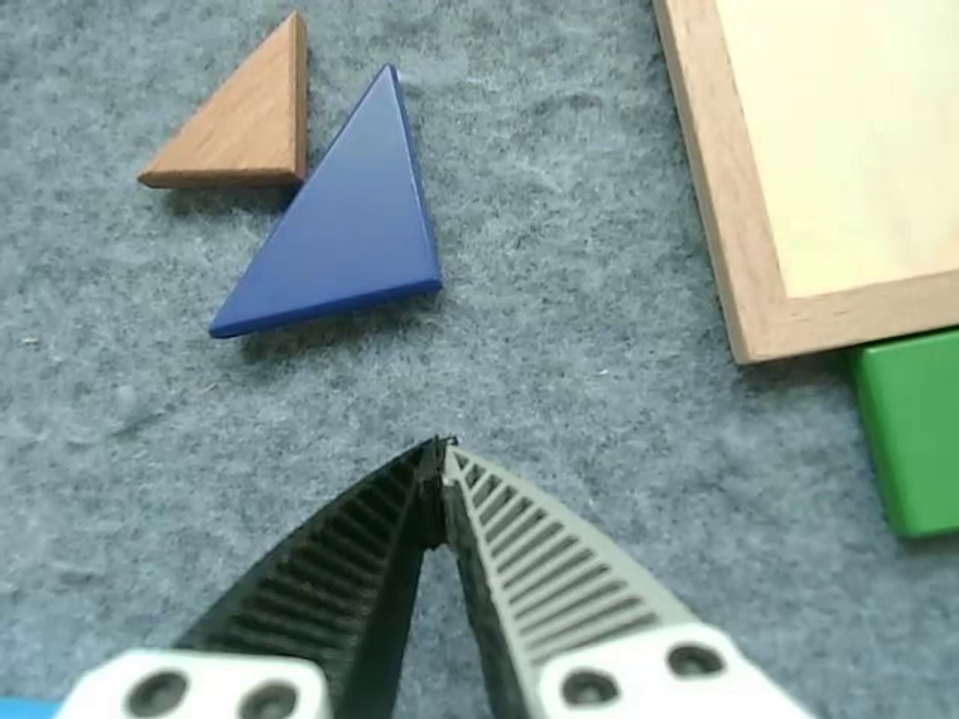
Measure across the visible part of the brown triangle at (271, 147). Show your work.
True span ≈ 2.5 cm
Endpoints: (215, 94), (304, 178)
Apparent span = sqrt((304 - 215)^2 + (178 - 94)^2) = 122 px
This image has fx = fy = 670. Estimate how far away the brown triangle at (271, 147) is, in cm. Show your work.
Distance from the camera = focal length * true span / apparent span = 670 * 2.5 / 122 = 13.7 cm
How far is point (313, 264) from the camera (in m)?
0.133
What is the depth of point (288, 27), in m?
0.139
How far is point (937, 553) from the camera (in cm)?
12.5
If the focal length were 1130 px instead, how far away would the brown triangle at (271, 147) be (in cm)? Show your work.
Distance from the camera = focal length * true span / apparent span = 1130 * 2.5 / 122 = 23.2 cm
